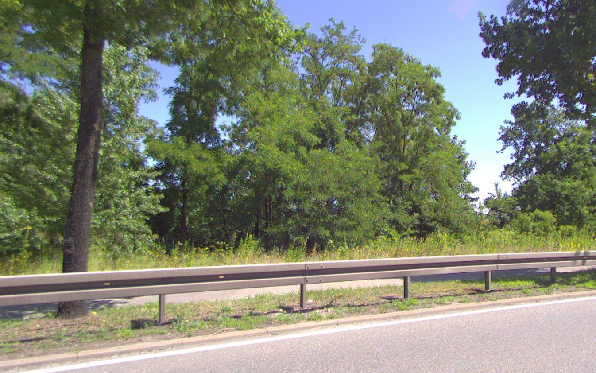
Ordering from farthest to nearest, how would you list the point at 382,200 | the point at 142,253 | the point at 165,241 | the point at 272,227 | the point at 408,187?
the point at 408,187, the point at 382,200, the point at 165,241, the point at 272,227, the point at 142,253

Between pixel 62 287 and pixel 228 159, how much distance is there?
13.2m

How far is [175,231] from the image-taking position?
21091 millimetres

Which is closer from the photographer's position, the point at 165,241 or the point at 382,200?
the point at 165,241

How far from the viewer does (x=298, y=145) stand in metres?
18.9

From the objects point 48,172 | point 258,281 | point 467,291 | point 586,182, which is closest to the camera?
point 258,281

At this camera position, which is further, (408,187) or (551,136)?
(551,136)

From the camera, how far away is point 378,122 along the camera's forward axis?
2380cm

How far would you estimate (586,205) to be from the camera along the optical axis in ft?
88.8

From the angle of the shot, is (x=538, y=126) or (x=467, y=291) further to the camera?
(x=538, y=126)

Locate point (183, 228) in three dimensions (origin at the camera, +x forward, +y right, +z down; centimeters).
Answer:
(2096, -528, 192)

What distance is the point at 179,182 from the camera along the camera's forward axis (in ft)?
65.9

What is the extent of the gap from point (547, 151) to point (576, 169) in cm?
224

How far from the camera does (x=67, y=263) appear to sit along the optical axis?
588cm

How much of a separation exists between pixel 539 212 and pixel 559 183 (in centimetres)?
366

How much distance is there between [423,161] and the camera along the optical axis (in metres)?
23.8

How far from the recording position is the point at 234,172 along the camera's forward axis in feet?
57.7

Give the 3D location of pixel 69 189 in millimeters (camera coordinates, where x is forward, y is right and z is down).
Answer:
(5969, -2928, 52)

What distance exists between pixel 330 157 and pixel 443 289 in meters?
10.3

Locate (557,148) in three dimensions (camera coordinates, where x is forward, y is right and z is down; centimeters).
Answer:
(2822, 1760, -254)

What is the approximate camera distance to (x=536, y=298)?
7.28 metres

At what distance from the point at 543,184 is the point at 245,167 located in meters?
20.0

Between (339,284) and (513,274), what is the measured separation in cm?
447
